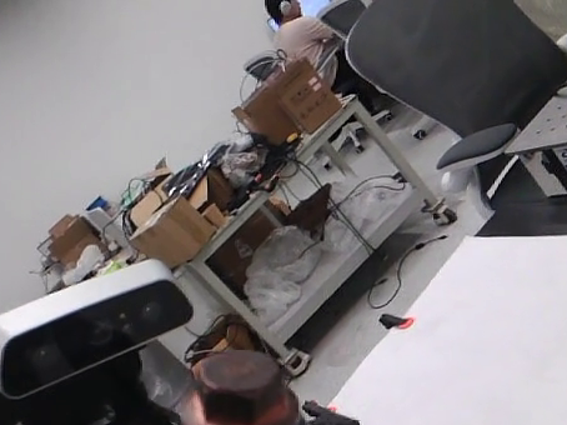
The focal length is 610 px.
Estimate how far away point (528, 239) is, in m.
0.746
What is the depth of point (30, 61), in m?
3.182
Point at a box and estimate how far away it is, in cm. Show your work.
Pixel: (176, 231)
Edge pixels: (153, 216), (192, 255)
Span in the image = √((192 − 153)² + (255 − 216)²) = 55 px
Real span ≈ 19.1 cm
Distance = focal length × real span / span in the image = 610 × 19.1 / 55 = 211.8 cm
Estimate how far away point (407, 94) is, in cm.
140.8
